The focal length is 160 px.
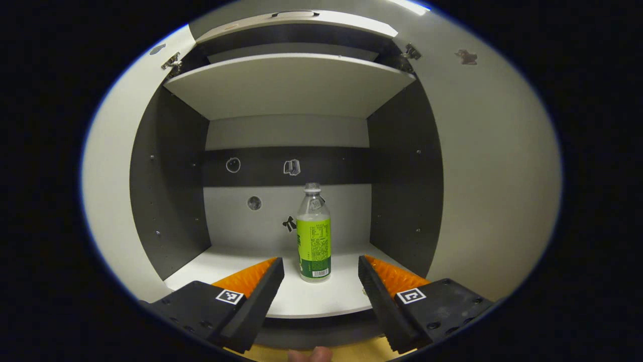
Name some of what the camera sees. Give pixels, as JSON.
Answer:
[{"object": "clear bottle", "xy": [313, 236]}]

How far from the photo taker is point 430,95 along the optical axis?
0.184 m

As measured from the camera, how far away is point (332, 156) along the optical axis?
0.451 m

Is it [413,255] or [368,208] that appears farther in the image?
[368,208]

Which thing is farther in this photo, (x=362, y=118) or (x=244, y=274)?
(x=362, y=118)

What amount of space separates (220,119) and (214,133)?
0.176ft

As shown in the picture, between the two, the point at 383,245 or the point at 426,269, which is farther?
the point at 383,245

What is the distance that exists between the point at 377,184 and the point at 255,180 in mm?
335

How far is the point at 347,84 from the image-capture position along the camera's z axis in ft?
0.916

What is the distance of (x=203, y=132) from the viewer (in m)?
0.361

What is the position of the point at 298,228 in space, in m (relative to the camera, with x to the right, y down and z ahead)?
(-0.038, 0.089, 0.270)

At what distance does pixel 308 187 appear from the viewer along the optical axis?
273 mm

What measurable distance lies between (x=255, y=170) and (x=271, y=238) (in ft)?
0.718

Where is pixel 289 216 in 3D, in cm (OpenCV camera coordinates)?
(-8.6, 10.4, 42.8)

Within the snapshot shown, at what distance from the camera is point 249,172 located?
0.410 meters

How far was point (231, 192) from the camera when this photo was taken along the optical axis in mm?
399

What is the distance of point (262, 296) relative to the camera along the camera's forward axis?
3.23 inches

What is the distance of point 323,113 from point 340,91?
13.2 centimetres
